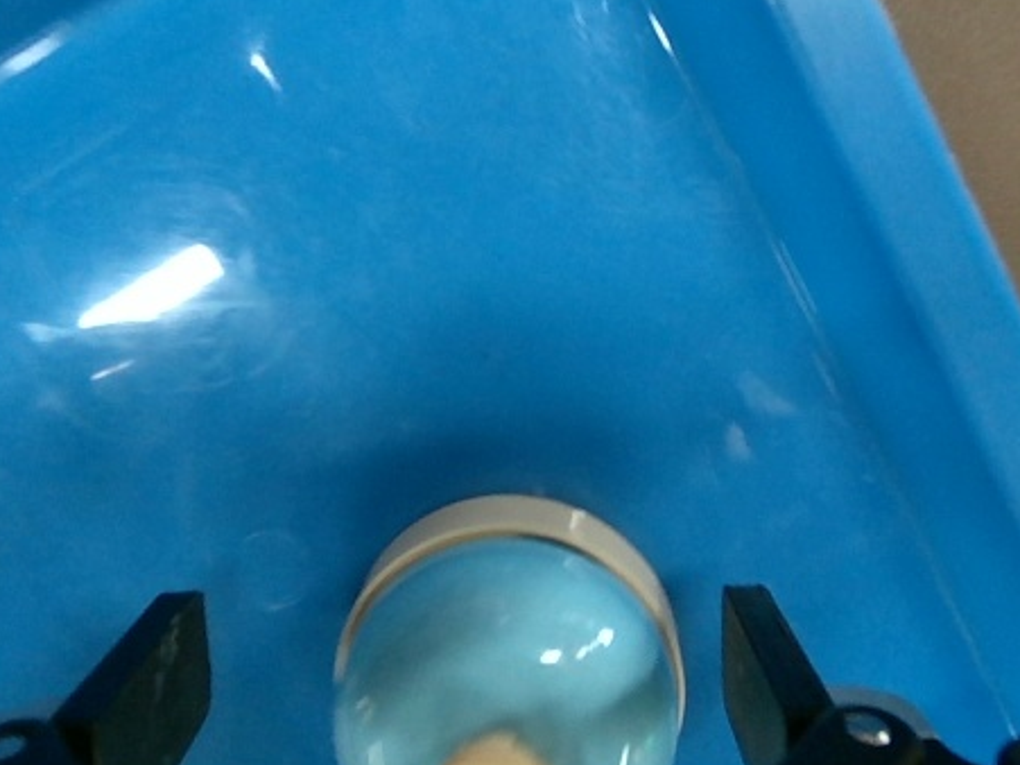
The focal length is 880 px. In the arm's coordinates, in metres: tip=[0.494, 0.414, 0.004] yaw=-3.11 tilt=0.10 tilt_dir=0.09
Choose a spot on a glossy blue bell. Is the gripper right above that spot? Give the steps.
Glossy blue bell: pixel (507, 655)
Where the gripper would land: (465, 605)
Gap right in the picture: about 0.010 m
Gap up in the picture: about 0.006 m (measured parallel to the ground, though from here the point appears below the landing spot)
Picture right, in the arm's axes = (cos(yaw), sin(yaw)) = (cos(-3.11), sin(-3.11)) = (-1.000, -0.032)
Picture up, in the arm's axes = (-sin(yaw), cos(yaw)) = (0.032, -1.000)
Move = gap right * picture right + gap up * picture up = 0.010 * (-1.000, -0.032) + 0.006 * (0.032, -1.000) = (-0.010, -0.006) m
Target = tip + move = (0.494, 0.414) + (-0.010, -0.006) = (0.484, 0.408) m
Length of the move = sqrt((-0.010)^2 + (-0.006)^2) = 0.012 m
Lined up (within 0.02 m)? 0.012 < 0.02, so yes
